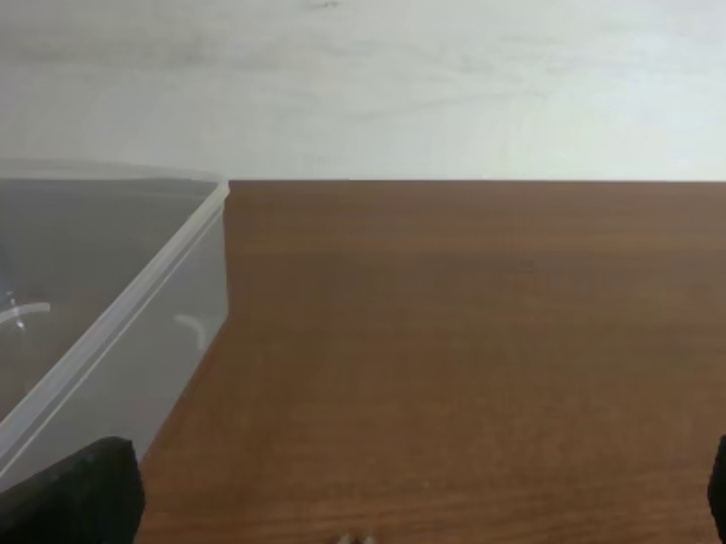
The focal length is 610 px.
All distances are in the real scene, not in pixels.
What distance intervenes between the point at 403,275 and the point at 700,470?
245mm

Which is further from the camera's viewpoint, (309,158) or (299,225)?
(309,158)

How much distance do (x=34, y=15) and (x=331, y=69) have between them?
0.265 metres

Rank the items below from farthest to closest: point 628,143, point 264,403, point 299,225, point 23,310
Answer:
1. point 628,143
2. point 299,225
3. point 23,310
4. point 264,403

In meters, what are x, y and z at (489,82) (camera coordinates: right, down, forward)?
(0.125, -0.187, 0.579)

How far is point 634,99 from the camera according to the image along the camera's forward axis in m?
0.581

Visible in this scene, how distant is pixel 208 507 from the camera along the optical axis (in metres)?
0.298

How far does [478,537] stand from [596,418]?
0.353 feet

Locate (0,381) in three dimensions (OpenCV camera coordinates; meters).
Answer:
(-0.211, 0.064, 0.381)

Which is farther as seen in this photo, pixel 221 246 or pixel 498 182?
pixel 498 182

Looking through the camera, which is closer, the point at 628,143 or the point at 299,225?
the point at 299,225

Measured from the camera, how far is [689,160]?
613 mm

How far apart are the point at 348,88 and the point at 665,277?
13.39 inches

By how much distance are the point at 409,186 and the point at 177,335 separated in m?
0.342

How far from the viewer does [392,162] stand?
0.624 m

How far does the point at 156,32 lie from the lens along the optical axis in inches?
22.31

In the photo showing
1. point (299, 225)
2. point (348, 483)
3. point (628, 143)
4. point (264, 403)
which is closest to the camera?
point (348, 483)

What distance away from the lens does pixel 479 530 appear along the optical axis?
280mm

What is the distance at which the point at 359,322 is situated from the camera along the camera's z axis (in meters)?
0.421

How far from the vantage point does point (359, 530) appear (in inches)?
11.18

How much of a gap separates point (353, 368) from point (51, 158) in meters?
0.432

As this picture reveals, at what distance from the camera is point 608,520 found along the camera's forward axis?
280mm

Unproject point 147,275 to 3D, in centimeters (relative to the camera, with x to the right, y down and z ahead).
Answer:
(-9.8, 0.1, 29.1)
